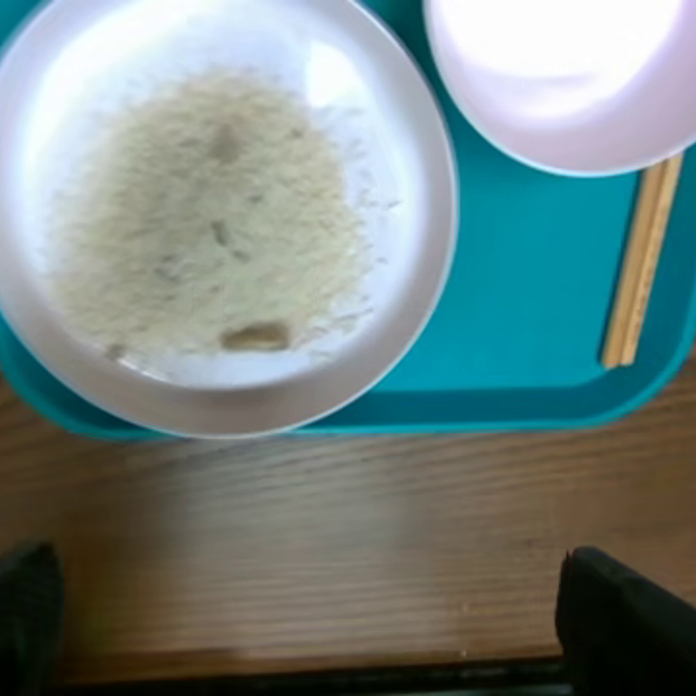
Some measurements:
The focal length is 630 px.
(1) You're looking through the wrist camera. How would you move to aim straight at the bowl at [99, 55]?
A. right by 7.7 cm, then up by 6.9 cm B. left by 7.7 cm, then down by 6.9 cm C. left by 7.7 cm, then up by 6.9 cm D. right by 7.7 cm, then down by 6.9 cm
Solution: C
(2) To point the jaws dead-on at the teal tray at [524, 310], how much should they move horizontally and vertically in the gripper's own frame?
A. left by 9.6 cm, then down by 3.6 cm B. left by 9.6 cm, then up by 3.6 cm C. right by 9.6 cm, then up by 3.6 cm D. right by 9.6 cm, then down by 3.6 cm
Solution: D
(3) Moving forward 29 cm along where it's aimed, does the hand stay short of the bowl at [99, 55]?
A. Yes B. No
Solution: B
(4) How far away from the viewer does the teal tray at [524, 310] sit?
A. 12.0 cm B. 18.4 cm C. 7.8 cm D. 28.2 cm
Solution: D
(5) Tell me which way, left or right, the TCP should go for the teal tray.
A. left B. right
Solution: B
